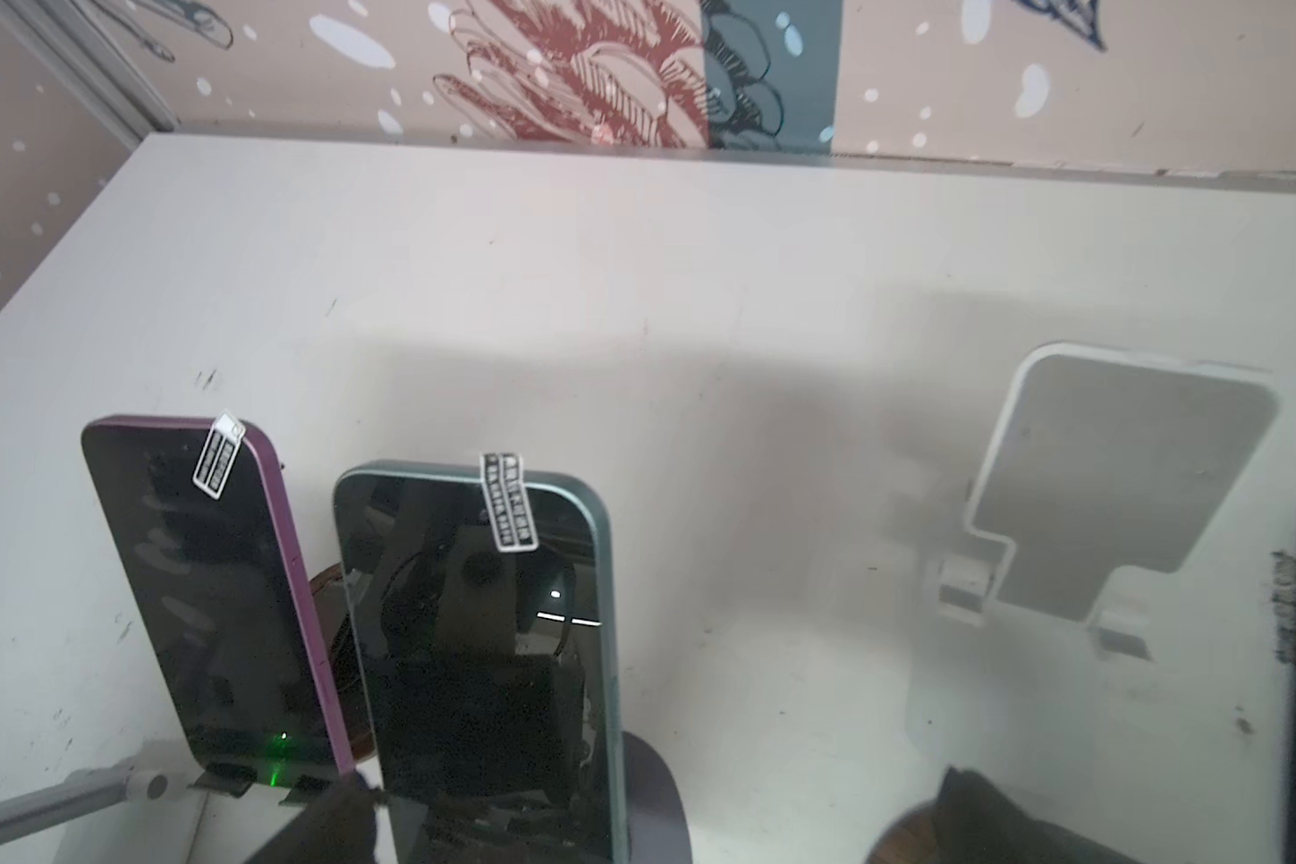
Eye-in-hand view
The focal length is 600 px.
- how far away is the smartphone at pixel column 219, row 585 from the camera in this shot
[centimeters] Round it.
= 21
